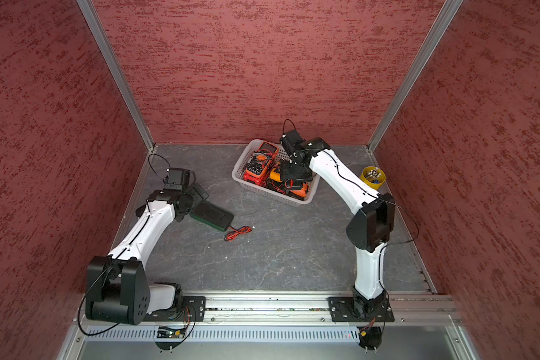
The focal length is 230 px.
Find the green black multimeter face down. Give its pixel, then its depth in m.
(220, 219), 0.928 m
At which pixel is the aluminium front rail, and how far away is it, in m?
(221, 309), 0.767 m
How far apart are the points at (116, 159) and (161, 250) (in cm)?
41.9
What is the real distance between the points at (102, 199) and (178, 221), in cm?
32.1
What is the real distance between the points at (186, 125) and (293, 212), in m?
0.677
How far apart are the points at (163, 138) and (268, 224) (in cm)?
73.1
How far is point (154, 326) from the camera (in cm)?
72.7
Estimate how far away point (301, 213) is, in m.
0.982
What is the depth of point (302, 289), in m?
0.794
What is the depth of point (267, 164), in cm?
97.7
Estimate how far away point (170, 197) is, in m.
0.602
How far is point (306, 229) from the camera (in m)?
0.940
